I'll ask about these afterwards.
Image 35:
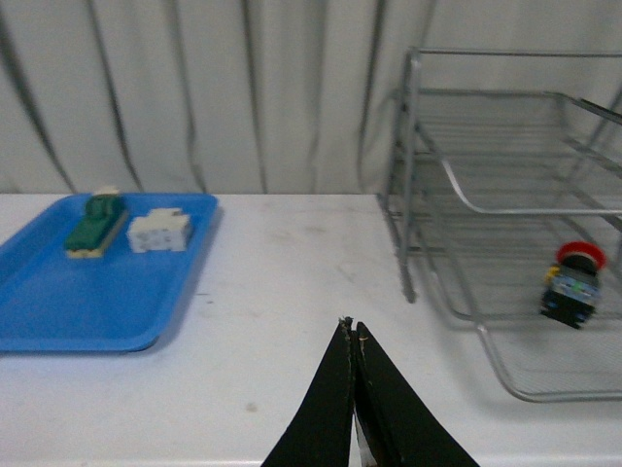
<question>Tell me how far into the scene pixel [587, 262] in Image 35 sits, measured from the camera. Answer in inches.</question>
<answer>13.1 inches</answer>
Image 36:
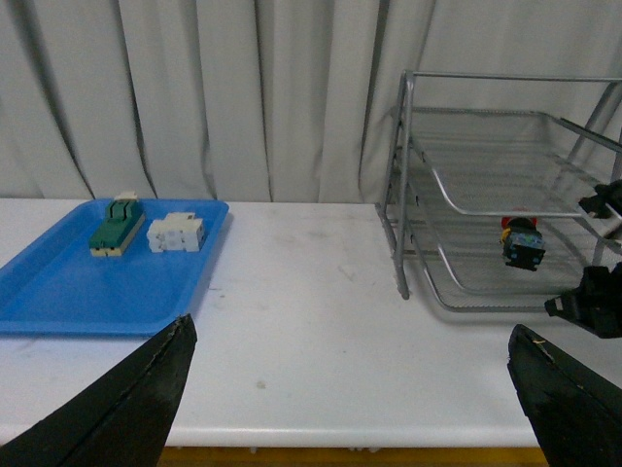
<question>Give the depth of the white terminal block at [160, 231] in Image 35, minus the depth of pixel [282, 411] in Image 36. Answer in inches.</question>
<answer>7.0 inches</answer>
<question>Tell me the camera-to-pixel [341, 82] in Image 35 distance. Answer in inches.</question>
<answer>22.9 inches</answer>
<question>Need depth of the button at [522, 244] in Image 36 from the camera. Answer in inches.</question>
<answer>17.3 inches</answer>
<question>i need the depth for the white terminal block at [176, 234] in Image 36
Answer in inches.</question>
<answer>23.7 inches</answer>
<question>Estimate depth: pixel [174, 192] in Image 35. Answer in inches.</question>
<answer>27.6 inches</answer>
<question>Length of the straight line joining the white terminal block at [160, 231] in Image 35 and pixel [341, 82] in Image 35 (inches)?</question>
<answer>13.6 inches</answer>
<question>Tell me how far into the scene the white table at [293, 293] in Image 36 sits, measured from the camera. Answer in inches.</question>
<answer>21.1 inches</answer>
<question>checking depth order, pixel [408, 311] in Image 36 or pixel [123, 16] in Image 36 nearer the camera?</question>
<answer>pixel [408, 311] in Image 36</answer>
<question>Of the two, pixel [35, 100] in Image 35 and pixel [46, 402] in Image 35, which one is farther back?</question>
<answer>pixel [35, 100] in Image 35</answer>
